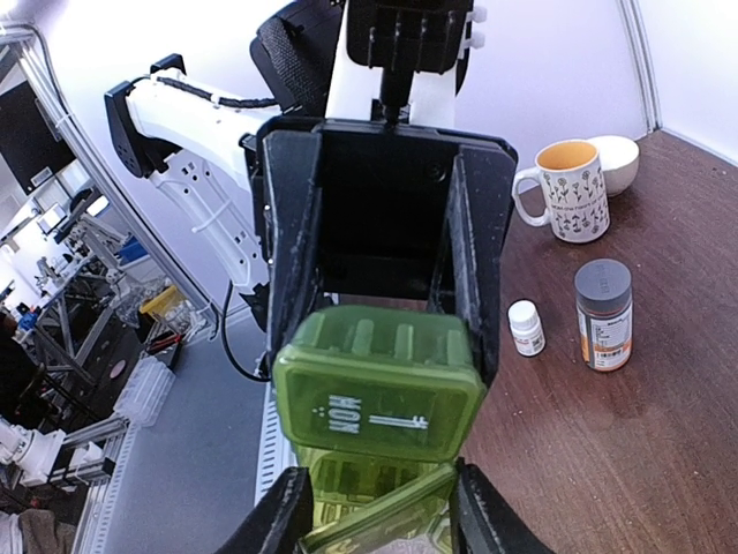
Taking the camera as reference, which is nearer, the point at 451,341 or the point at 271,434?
the point at 451,341

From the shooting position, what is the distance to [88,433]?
655 mm

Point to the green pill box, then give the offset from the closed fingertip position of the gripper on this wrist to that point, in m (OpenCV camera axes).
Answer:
[381, 387], offset (0.000, -0.034, -0.022)

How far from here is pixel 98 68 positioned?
49.4cm

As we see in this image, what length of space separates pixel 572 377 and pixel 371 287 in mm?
302

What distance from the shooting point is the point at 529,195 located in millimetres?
634

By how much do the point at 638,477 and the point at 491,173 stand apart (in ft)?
1.00

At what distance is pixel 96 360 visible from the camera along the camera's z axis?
117.88 inches

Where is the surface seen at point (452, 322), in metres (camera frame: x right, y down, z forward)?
(0.017, 0.010, 0.083)

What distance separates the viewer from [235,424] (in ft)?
1.73

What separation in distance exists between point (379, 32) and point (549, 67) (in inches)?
25.35

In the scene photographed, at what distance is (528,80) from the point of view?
59.3cm

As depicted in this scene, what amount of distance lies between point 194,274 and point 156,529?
0.49 metres

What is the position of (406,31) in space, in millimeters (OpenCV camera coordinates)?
(9, -71, 99)

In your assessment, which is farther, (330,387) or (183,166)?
(183,166)

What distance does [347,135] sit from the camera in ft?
0.41

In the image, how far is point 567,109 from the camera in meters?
0.62

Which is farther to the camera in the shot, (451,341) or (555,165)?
(555,165)
